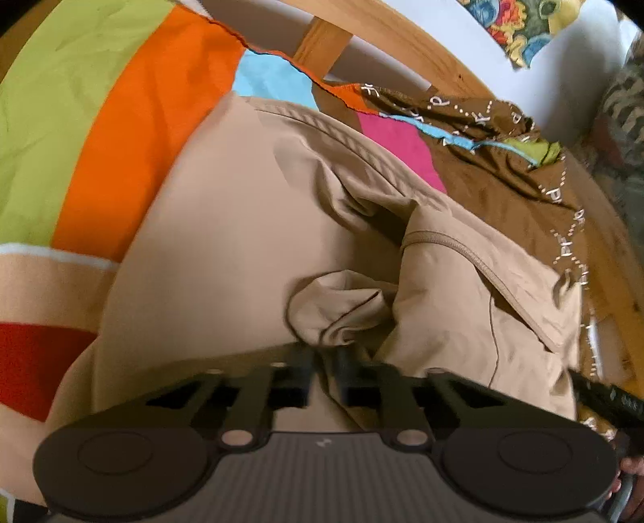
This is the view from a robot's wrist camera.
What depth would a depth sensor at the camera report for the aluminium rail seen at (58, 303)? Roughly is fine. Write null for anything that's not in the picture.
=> null
